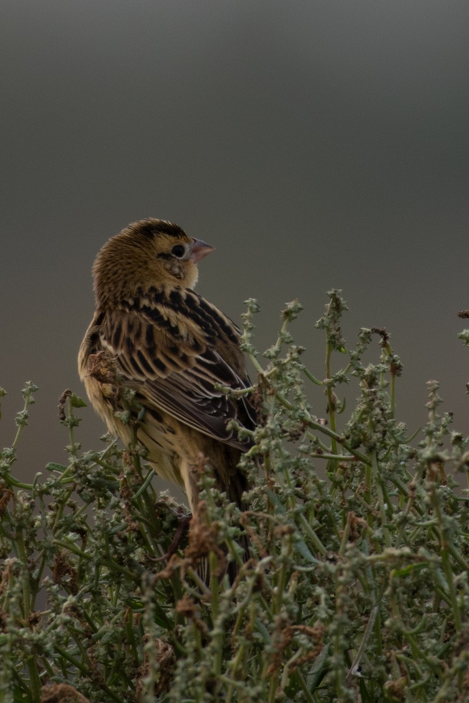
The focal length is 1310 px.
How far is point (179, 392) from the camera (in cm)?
44.2
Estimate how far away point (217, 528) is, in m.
0.271
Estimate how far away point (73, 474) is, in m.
0.343
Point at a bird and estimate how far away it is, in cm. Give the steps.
Pixel: (166, 359)
Opposite edges: (126, 228), (238, 507)
Apparent size = sqrt((238 - 126)**2 + (507 - 228)**2) = 301 px
Physical size ~ 10.5 cm
Depth = focal length * physical size / apparent size = 1310 * 10.5 / 301 = 45.7 cm
